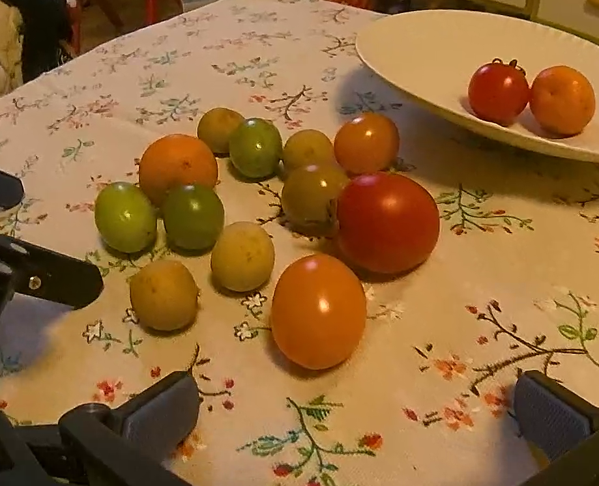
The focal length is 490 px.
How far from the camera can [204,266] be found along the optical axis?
0.645ft

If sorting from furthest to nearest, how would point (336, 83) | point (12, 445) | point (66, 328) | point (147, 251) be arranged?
point (336, 83) > point (147, 251) > point (66, 328) > point (12, 445)

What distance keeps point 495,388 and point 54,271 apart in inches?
6.10

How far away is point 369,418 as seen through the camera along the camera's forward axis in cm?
13.9

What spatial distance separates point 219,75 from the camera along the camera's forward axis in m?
0.344

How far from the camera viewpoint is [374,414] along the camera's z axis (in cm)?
14.0

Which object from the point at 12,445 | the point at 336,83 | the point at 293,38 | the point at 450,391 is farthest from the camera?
the point at 293,38

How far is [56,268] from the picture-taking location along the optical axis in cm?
15.8

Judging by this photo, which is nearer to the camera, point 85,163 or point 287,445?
point 287,445

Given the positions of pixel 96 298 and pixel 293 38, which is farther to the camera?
pixel 293 38

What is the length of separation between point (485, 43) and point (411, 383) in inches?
10.90

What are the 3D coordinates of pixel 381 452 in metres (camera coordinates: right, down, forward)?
(0.023, 0.060, 0.130)

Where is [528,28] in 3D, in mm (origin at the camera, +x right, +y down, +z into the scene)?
(171, -168, 317)

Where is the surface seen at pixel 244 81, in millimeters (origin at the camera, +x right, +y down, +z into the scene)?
(-40, -114, 330)

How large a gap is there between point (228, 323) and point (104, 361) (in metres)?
0.048

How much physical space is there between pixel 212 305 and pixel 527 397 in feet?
0.381

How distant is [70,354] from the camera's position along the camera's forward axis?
0.164 meters

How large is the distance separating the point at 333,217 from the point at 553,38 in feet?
0.863

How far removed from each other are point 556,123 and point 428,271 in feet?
0.462

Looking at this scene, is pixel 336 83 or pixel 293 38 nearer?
pixel 336 83

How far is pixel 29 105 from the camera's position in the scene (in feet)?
1.127

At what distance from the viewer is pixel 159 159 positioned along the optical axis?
208 millimetres

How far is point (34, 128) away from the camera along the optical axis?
1.022ft
